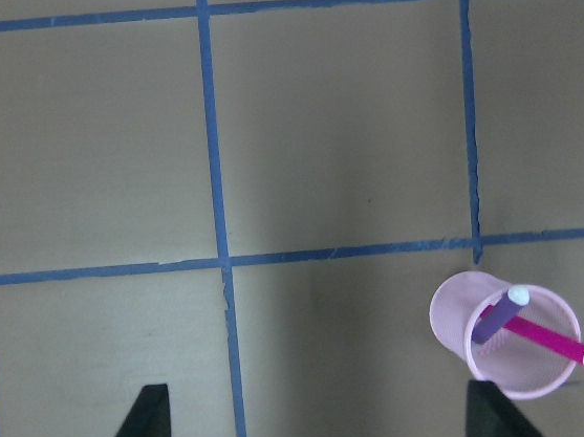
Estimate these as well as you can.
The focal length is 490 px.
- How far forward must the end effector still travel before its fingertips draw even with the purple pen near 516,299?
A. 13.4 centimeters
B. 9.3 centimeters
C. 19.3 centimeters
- C
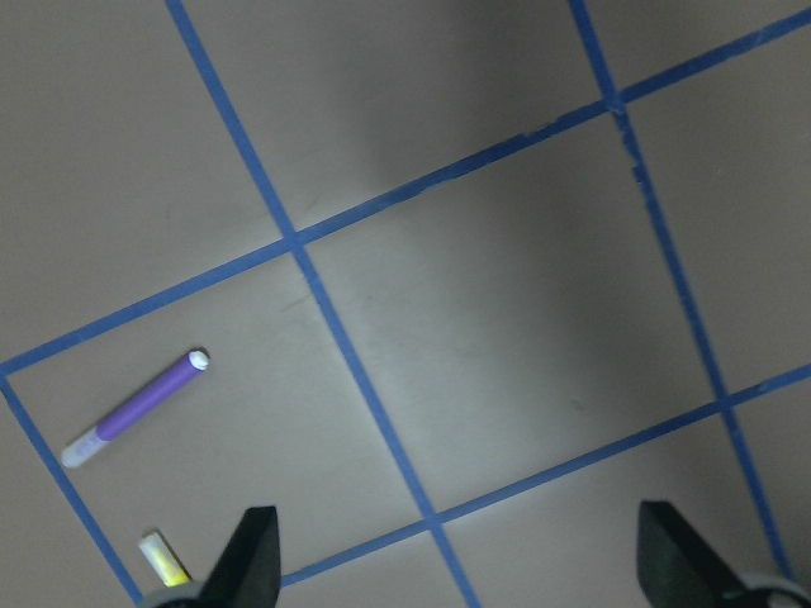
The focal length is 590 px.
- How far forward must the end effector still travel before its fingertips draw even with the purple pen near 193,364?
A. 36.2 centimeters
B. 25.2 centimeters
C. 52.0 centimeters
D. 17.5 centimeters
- B
